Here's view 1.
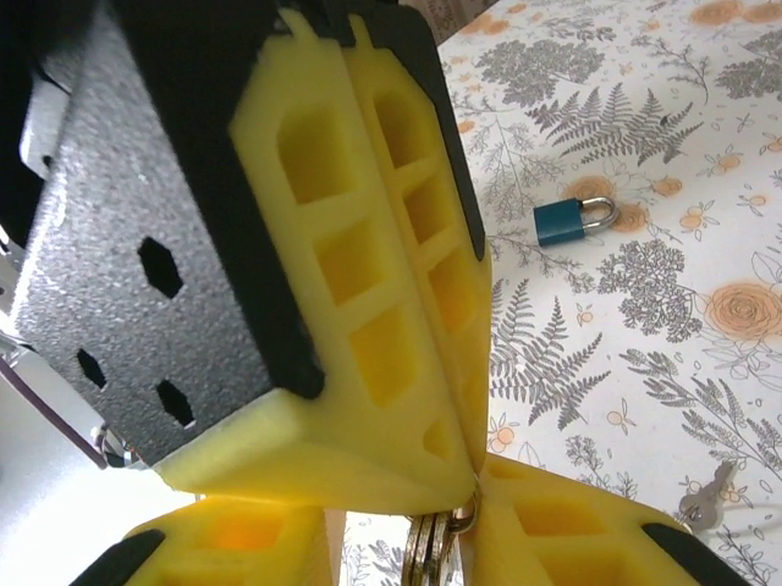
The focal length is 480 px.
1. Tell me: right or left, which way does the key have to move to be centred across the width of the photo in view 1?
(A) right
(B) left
B
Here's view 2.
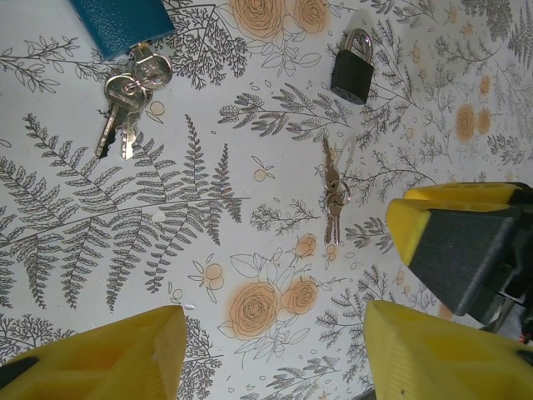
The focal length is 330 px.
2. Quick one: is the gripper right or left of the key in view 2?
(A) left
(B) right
B
